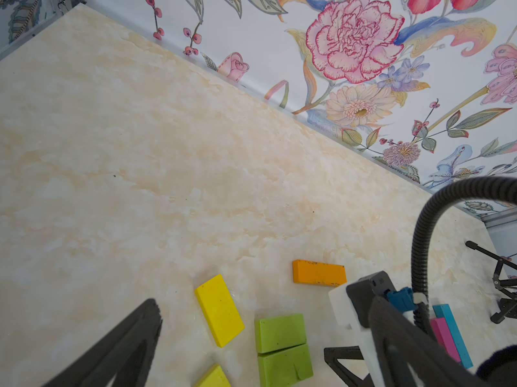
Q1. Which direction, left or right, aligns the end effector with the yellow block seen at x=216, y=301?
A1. Left

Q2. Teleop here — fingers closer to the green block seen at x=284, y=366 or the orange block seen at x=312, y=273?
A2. The green block

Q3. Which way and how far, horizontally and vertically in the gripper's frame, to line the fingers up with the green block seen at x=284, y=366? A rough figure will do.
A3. Right 0.02 metres; down 0.18 metres

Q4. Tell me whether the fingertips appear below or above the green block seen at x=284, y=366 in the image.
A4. Above

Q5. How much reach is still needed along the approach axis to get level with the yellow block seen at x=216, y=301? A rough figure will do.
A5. About 0.09 metres

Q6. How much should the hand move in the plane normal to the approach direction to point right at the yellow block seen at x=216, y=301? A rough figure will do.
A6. Left 0.05 metres; down 0.12 metres

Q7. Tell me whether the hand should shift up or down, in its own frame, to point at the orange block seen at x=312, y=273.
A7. Down

